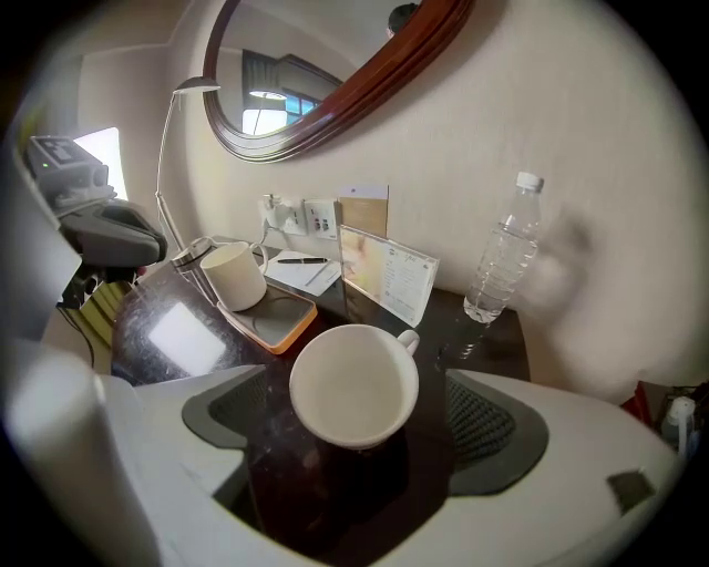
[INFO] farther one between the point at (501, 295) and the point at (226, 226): The point at (226, 226)
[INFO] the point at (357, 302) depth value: 29 cm
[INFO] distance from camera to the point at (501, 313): 24 cm
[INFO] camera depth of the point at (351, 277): 31 cm
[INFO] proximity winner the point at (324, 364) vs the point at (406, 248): The point at (324, 364)
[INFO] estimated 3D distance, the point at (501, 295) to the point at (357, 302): 22 cm
